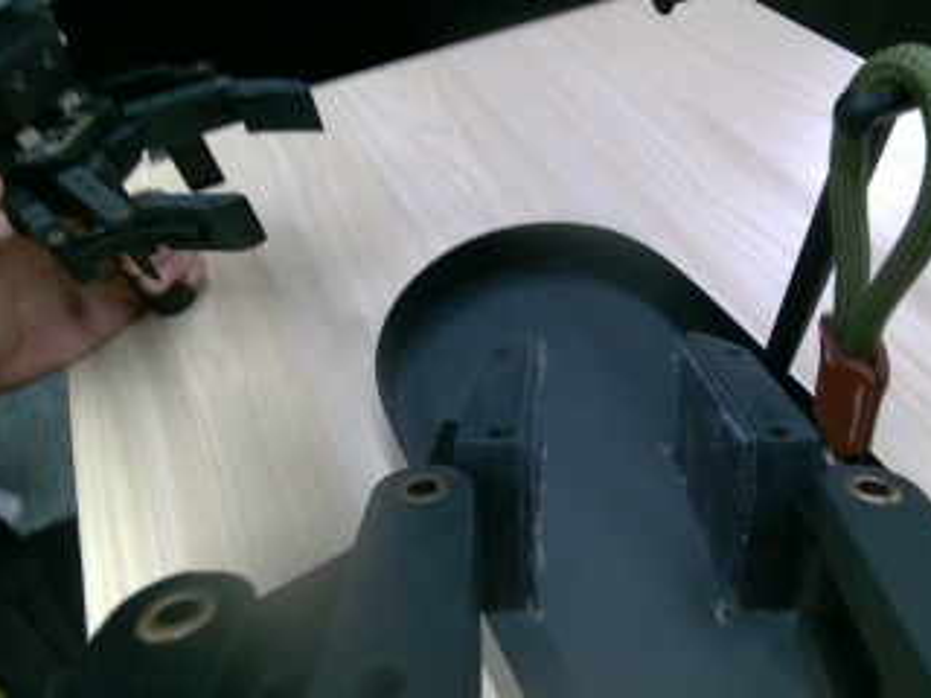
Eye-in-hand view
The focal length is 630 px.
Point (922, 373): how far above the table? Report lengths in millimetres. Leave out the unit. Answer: 0
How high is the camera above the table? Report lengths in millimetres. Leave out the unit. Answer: 252
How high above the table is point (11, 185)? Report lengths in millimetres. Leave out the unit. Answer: 103
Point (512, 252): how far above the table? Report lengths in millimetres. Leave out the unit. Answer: 15
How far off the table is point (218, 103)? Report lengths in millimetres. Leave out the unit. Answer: 95
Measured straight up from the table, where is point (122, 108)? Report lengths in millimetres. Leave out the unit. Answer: 100
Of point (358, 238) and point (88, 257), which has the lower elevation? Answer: point (358, 238)
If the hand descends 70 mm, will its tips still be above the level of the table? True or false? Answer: true
